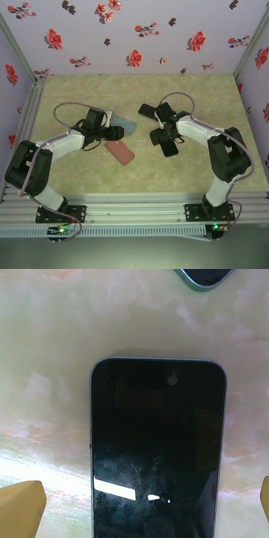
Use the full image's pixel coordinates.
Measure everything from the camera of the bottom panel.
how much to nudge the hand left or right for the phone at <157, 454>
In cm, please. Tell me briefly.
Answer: Maybe 0.3 cm right.
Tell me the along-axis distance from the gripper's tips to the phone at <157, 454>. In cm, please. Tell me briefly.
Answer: Roughly 2.9 cm ahead of the tips.
